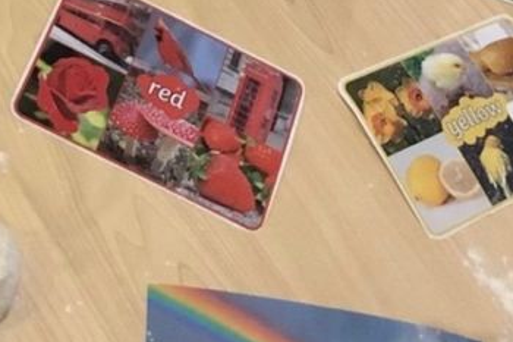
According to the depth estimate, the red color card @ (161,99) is 129 centimetres from the camera.
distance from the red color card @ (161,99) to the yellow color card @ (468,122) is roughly 26 centimetres
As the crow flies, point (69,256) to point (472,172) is 34 centimetres.
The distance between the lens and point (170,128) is 128 centimetres.
